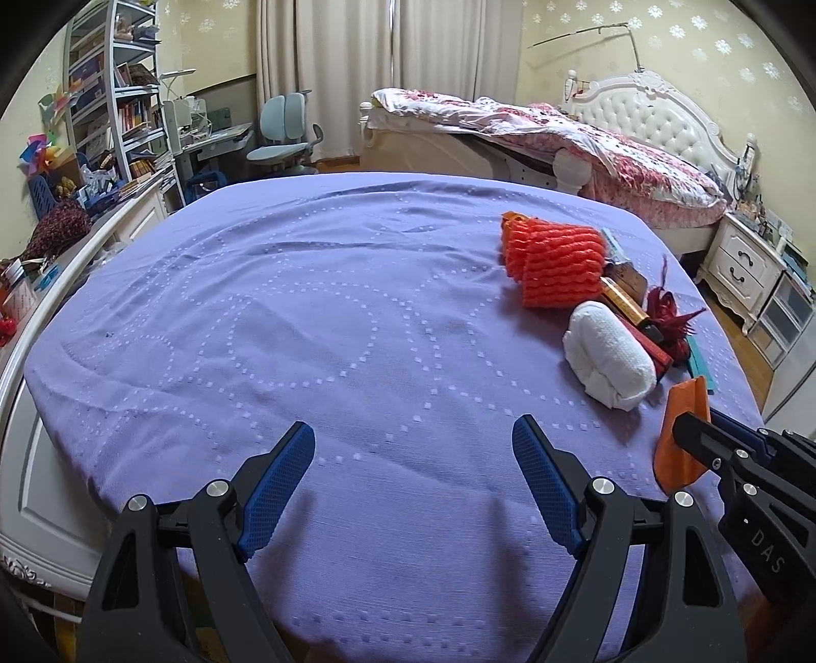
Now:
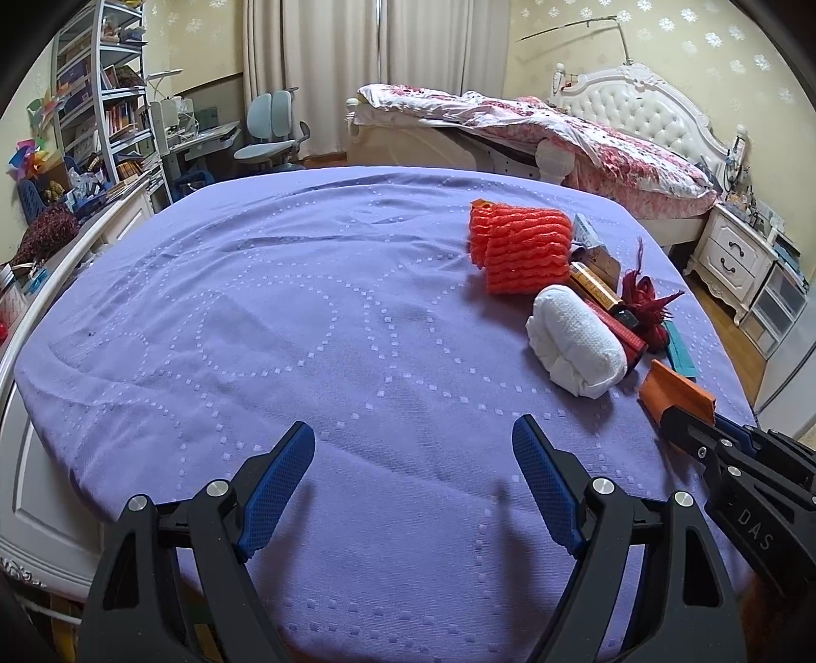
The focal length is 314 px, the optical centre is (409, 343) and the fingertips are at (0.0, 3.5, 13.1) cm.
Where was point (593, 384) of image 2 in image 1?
[626, 397]
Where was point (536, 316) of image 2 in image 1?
[574, 332]
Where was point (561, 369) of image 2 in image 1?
[596, 382]
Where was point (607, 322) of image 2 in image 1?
[637, 338]
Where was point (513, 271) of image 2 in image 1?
[550, 286]
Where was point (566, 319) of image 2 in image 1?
[603, 335]
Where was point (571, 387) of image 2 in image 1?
[606, 400]
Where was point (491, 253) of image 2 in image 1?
[530, 268]
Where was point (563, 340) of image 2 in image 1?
[600, 355]
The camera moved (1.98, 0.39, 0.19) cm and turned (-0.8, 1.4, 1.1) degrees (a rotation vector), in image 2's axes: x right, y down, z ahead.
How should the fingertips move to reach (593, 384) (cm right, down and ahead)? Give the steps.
Match in image 1: (626, 397)
Lens distortion: too large to triangulate
Depth ≈ 13.1 cm
Right of the camera ≈ 8.8 cm
Down from the camera ≈ 2.0 cm
Offset = (right, down, depth) - fingertips = (8.8, 2.0, 13.1) - (0.0, 3.5, 13.1) = (8.8, -1.5, 0.0) cm
If I closed now, would that point be between the fingertips? no
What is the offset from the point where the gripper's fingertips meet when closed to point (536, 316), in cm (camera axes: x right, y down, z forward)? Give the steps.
Match in image 1: (574, 332)
Lens distortion: too large to triangulate
Depth ≈ 15.8 cm
Right of the camera ≈ 6.8 cm
Down from the camera ≈ -1.4 cm
Offset = (right, down, depth) - fingertips = (6.8, -1.4, 15.8) - (0.0, 3.5, 13.1) = (6.8, -4.9, 2.7) cm
If I closed now, would that point be between the fingertips? no
